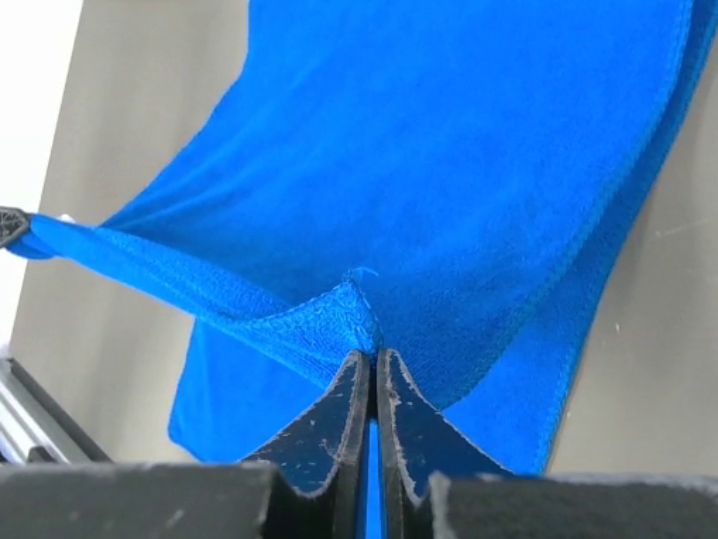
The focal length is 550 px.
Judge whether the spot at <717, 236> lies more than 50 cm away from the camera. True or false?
False.

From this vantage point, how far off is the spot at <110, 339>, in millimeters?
Approximately 522 mm.

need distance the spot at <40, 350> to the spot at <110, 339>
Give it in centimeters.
That's roughly 16.3 cm.

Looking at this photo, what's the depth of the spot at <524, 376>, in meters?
Depth: 0.256 m.

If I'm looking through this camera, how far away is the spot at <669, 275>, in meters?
It's roughly 0.224 m from the lens.

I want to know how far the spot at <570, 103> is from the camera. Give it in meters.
0.256 m from the camera.

